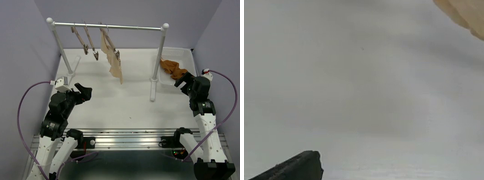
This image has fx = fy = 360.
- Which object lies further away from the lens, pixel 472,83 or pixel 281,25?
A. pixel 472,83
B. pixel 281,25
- A.
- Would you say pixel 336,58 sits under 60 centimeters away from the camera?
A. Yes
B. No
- A.
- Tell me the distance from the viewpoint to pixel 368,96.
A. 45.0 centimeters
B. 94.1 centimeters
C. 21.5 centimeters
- A.
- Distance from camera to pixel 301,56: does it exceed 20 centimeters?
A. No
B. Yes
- B.
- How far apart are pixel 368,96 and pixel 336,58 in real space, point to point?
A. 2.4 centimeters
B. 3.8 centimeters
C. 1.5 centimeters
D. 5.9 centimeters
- D.
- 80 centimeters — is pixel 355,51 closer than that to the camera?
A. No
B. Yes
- B.
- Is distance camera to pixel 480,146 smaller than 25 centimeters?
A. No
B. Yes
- A.
